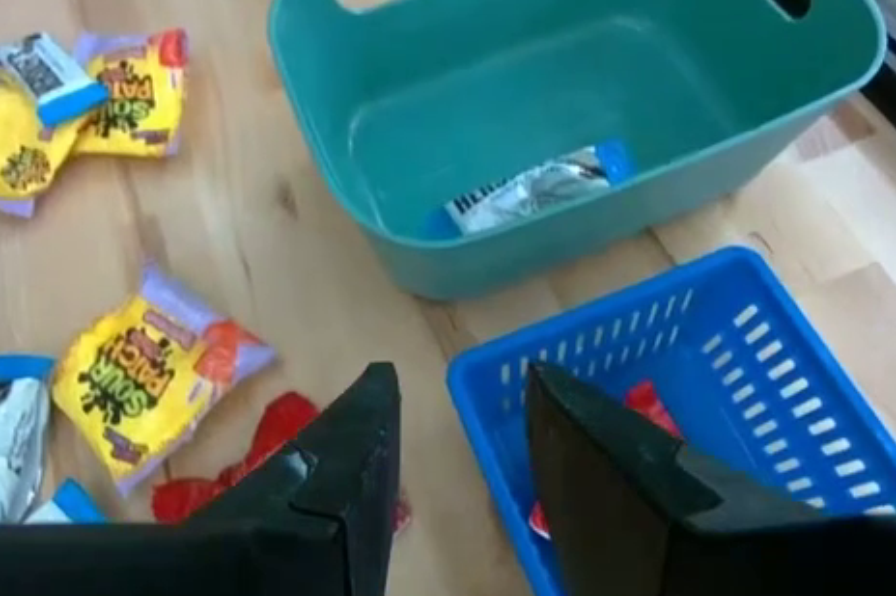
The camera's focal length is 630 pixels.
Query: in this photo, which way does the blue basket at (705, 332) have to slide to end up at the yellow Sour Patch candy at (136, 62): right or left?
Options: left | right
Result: left
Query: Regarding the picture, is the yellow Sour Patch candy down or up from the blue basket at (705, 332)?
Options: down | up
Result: up
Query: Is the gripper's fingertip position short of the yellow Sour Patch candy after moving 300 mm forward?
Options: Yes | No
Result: No
